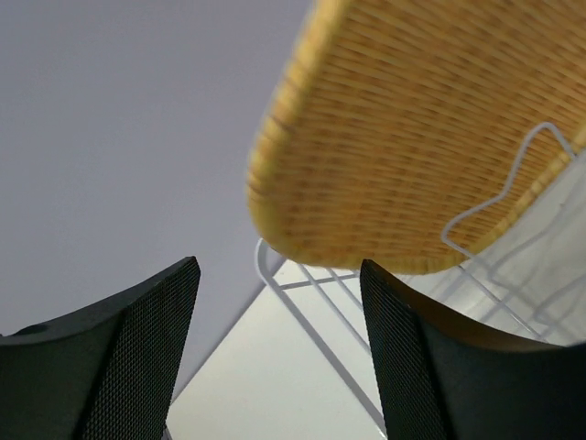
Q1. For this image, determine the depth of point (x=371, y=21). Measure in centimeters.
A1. 13.2

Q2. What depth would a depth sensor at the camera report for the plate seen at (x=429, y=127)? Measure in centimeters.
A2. 17.7

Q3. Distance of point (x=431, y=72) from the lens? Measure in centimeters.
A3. 15.7

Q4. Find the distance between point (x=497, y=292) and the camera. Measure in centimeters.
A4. 25.4

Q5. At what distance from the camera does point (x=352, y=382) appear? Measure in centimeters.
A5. 31.3

